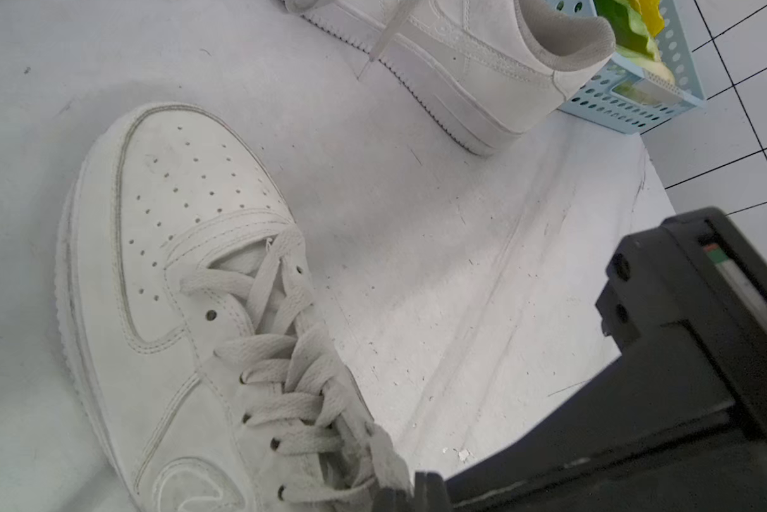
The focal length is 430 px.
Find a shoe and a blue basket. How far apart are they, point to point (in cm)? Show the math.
Shoe: at (244, 442), depth ≈ 13.4 cm
Blue basket: at (623, 99), depth ≈ 41.7 cm
Difference across the image ≈ 34.3 cm
Depth difference = 41.7 - 13.4 = 28.3 cm
Straight-line distance = √(difference across the image² + depth difference²) = √(34.3² + 28.3²) = 44.5 cm
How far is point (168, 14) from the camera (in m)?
0.238
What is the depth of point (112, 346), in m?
0.154
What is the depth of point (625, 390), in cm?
9.7
